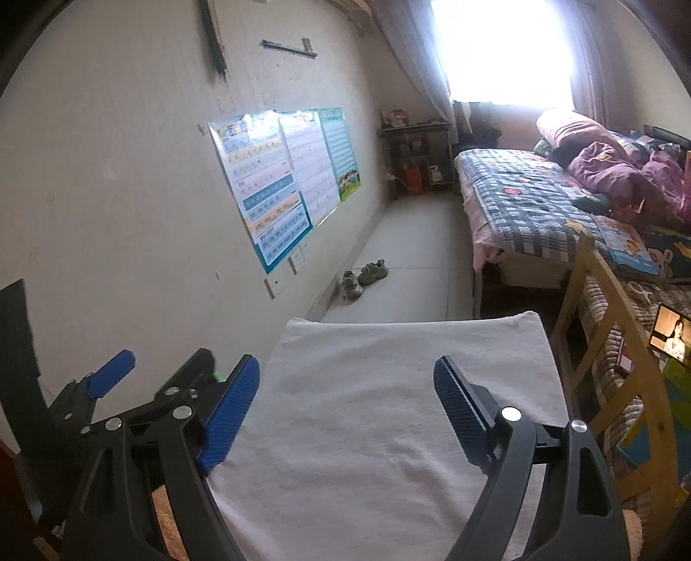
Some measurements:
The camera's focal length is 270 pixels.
Question: Which has more distance from the camera: point <376, 156> or point <318, 116>?
Answer: Point <376, 156>

Question: What's the z-distance of point <409, 179> from the camera?
Answer: 7.9 ft

Question: From point <378, 486>, how far is point <376, 156>?
Answer: 7.8 ft

Question: Determine whether point <285, 300> is positioned farther from the camera than point <378, 486>.
Answer: Yes

Question: Estimate the camera's range to point <470, 277>.
Answer: 4.1 ft

Question: Tell me the distance between the camera and point <265, 161>.
Answer: 2.9 ft

